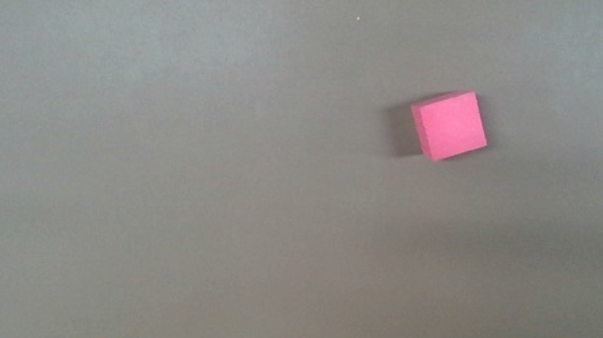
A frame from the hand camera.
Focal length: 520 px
Operator: The pink cube — depth?
Robot: Around 0.54m
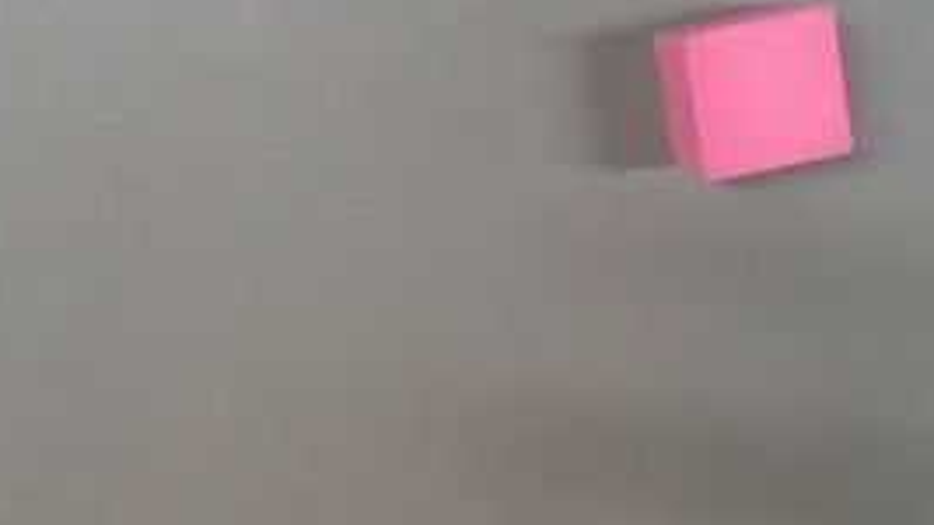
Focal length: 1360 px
Operator: The pink cube — depth?
Robot: Around 0.53m
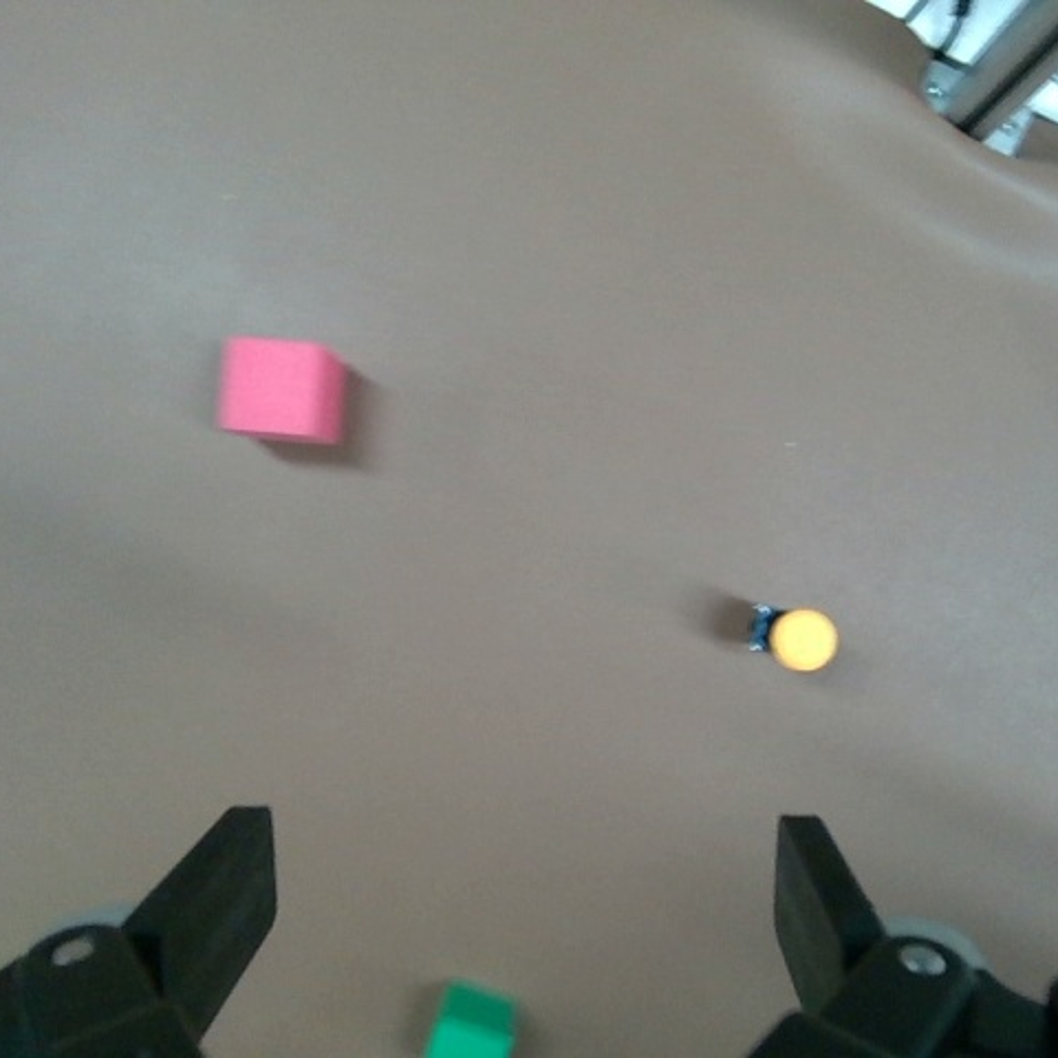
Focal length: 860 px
Operator: The pink cube at column 281, row 386 — depth?
Robot: Around 0.54m
